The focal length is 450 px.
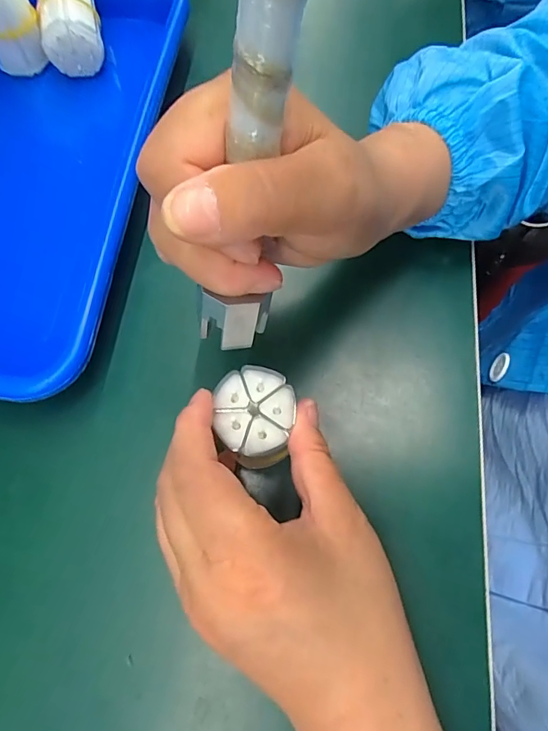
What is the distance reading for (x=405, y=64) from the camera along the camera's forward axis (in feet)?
0.827

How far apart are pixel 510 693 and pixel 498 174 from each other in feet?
0.797

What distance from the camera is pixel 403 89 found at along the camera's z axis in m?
0.244

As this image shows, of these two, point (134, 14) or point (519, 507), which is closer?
point (519, 507)

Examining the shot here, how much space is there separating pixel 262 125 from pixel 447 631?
9.43 inches

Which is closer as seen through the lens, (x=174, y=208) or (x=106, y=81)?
(x=174, y=208)

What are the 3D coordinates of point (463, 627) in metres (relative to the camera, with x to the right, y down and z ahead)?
(0.096, 0.132, 0.226)

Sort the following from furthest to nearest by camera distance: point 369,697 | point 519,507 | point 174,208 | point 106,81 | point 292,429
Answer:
point 106,81 → point 519,507 → point 292,429 → point 369,697 → point 174,208

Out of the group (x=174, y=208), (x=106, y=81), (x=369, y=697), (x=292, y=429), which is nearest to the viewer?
(x=174, y=208)

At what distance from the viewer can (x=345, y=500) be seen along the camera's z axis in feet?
0.600

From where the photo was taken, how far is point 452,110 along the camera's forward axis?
0.220 m

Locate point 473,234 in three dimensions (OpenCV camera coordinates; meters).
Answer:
(0.122, -0.081, 0.269)

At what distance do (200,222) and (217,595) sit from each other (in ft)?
0.393

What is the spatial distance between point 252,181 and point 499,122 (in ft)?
0.521

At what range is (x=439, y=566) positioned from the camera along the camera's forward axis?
0.239 m

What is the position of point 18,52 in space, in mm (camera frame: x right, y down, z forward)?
(-181, -222, 316)

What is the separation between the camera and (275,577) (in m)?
0.149

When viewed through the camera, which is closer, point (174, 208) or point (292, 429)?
point (174, 208)

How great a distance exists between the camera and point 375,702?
0.507ft

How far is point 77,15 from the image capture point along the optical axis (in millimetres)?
302

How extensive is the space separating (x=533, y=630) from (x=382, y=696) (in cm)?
10.9

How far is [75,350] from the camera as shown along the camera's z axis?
0.240m

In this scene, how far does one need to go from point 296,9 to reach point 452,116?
0.476 ft
